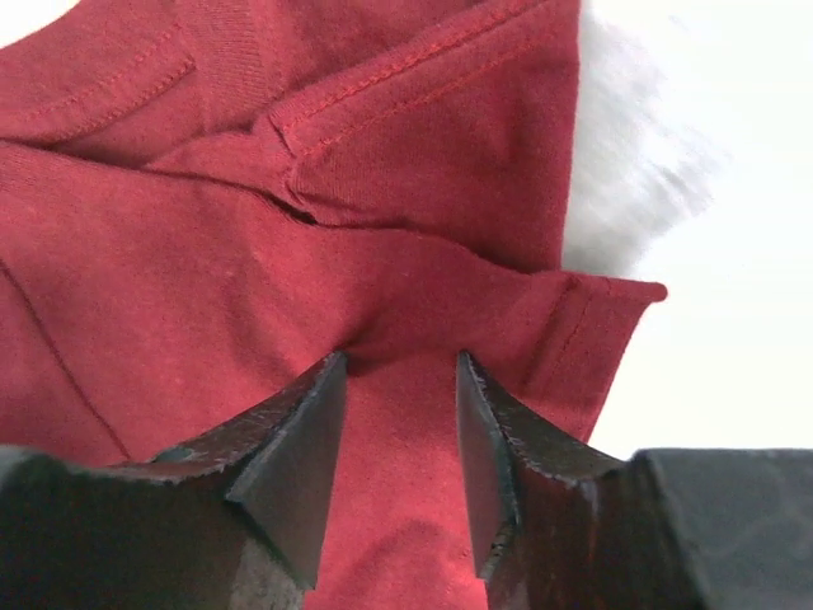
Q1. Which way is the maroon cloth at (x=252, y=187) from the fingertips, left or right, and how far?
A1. Close to 1.5 inches to the left.

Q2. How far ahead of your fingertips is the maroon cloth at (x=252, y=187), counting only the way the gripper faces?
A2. Approximately 1.0 inches.

